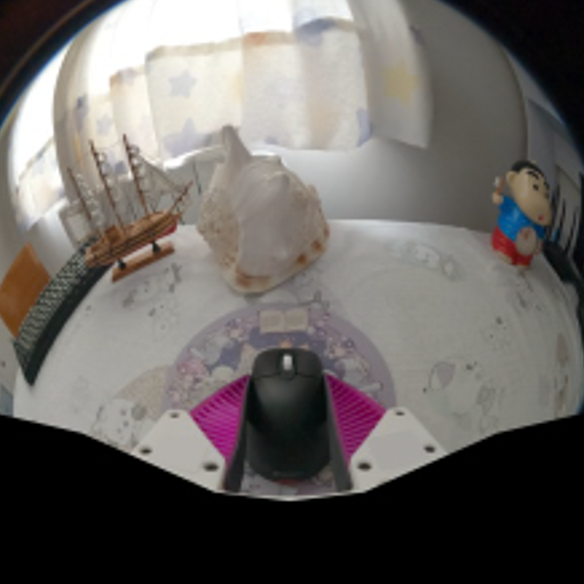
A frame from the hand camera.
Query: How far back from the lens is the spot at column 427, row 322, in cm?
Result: 24.6 centimetres.
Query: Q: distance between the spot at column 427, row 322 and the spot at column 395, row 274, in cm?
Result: 8.7 centimetres.
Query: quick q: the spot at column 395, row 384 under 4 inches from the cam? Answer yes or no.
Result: No.
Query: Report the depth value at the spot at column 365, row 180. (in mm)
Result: 550 millimetres.
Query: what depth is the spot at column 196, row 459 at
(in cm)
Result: 6.4 centimetres.
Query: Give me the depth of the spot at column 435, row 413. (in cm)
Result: 17.1 centimetres.
